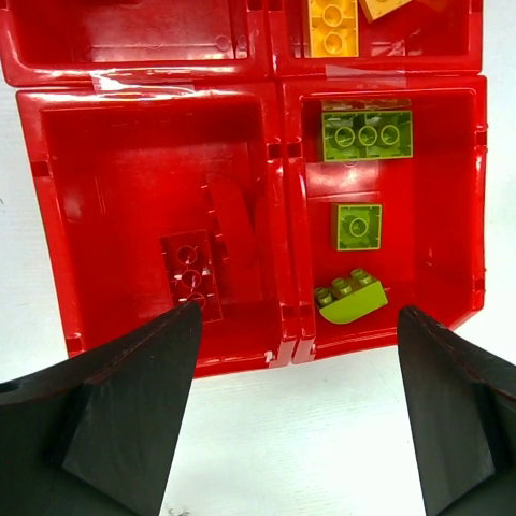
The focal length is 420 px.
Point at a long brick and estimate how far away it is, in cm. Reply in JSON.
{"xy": [367, 134], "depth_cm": 28.6}
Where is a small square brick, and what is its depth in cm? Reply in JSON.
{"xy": [356, 226], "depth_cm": 30.0}
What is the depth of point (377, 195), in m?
0.31
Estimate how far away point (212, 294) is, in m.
0.29
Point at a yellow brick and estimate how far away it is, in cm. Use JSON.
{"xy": [332, 24], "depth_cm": 26.1}
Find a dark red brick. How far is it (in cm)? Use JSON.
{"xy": [192, 274], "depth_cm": 28.4}
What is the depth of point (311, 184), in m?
0.30
